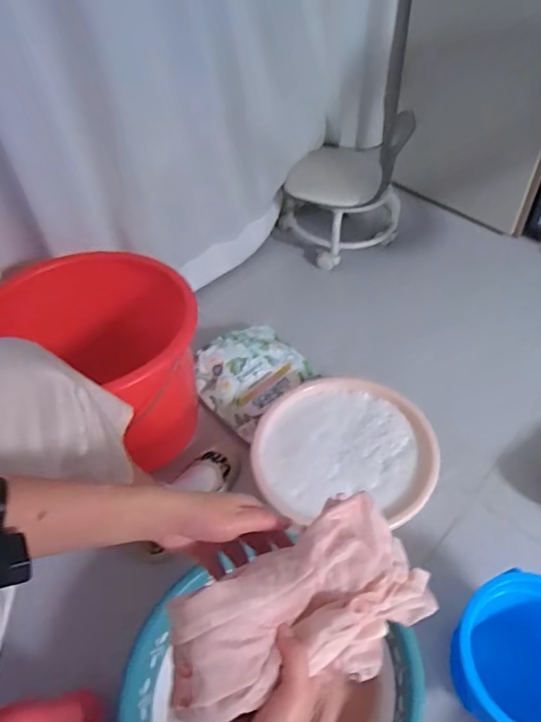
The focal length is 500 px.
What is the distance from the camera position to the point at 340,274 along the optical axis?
1.417 m

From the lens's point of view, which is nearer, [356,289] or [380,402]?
[380,402]

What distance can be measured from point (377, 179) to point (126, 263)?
2.148 feet

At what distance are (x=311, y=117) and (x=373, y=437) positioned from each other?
2.563 ft

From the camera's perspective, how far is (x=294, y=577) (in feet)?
1.371

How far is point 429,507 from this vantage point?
924 mm

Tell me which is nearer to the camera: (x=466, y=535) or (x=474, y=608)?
(x=474, y=608)

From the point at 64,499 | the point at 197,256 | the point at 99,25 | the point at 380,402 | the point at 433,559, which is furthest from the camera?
the point at 197,256

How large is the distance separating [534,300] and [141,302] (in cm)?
110.2

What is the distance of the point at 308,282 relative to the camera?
140.4 cm

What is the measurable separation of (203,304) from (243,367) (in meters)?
0.290

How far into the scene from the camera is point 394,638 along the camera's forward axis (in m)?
0.665

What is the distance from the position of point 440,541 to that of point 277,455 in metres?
0.342

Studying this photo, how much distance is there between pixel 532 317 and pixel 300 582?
1269 millimetres

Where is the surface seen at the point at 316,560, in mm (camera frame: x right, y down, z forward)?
(43, 174, 425)

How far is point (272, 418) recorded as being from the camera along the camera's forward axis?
0.951 meters

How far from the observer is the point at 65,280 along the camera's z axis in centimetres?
96.1

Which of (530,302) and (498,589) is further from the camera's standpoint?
(530,302)

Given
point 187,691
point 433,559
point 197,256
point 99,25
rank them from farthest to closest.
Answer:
point 197,256
point 433,559
point 99,25
point 187,691

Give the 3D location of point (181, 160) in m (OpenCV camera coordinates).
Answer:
(-0.157, -0.385, 1.056)

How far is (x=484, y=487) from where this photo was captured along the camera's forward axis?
936 millimetres

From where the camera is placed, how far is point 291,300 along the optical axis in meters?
1.385

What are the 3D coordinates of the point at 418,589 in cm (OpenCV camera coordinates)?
(14.9, 23.0, 47.0)
